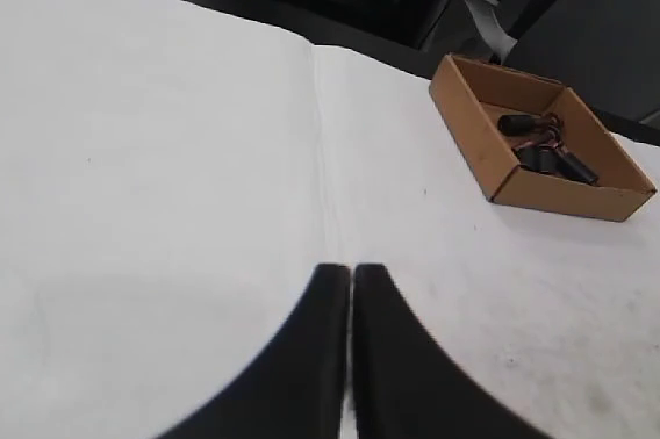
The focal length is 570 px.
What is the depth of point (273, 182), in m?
0.354
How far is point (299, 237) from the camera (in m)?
0.327
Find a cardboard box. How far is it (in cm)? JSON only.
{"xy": [508, 185], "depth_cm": 42.4}
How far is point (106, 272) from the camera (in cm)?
26.2
